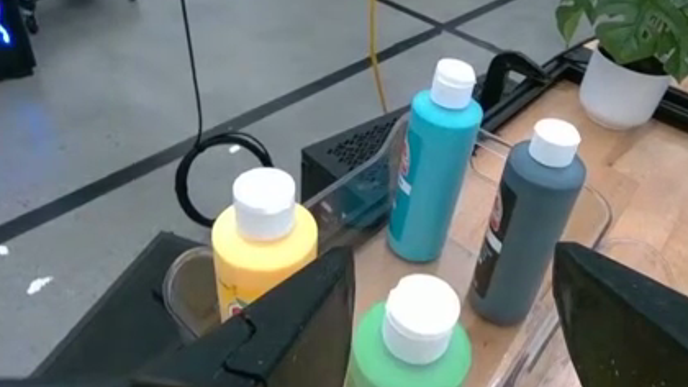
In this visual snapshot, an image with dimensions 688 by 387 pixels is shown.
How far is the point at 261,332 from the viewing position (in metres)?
0.07

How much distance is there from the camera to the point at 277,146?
1957 mm

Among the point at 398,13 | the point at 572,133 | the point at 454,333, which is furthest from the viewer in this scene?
the point at 398,13

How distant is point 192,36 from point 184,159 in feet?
4.16

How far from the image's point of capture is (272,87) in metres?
2.26

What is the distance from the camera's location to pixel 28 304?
139.8cm

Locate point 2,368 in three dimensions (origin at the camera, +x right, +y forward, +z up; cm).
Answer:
(-74.8, 126.9, -38.3)

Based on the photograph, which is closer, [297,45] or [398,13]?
[297,45]

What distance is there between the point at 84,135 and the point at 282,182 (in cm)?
191.1

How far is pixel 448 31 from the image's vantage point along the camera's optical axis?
2817 millimetres

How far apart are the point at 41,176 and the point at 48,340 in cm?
64.0

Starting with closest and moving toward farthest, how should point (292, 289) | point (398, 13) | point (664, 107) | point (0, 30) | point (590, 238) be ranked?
point (292, 289) → point (590, 238) → point (664, 107) → point (0, 30) → point (398, 13)

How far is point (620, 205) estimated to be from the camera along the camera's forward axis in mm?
506

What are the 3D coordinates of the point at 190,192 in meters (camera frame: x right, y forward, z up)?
(-0.469, 1.705, 0.005)

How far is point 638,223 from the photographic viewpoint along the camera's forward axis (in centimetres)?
48.9

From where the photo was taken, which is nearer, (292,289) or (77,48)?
(292,289)

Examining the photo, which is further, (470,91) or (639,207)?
(639,207)

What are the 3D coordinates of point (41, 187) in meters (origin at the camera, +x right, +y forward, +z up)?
(-0.917, 1.720, 0.021)

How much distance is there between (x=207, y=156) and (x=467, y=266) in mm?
1514

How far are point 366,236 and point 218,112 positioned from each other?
1.75 meters

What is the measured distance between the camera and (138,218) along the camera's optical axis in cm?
164.0

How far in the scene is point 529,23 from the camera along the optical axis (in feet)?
9.83

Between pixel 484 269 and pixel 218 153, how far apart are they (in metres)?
1.58
